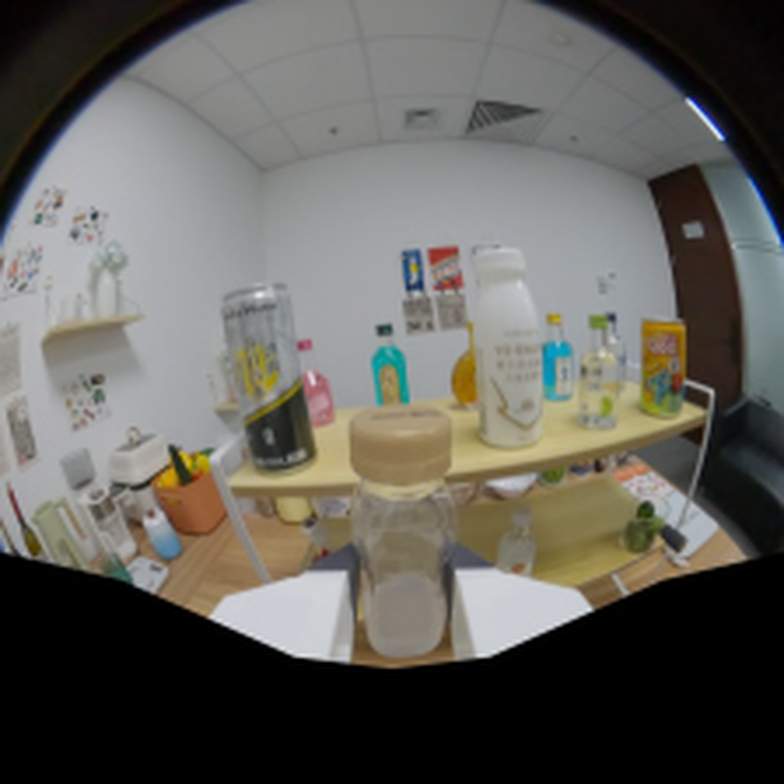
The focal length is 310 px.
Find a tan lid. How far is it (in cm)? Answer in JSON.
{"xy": [400, 442], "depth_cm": 8.7}
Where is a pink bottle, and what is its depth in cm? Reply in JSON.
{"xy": [316, 390], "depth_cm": 32.5}
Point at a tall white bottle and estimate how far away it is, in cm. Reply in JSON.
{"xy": [509, 365], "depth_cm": 20.1}
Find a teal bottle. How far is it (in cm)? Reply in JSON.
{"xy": [390, 372], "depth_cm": 31.3}
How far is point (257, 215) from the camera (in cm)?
175.1
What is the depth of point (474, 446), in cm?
23.3
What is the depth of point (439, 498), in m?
0.097
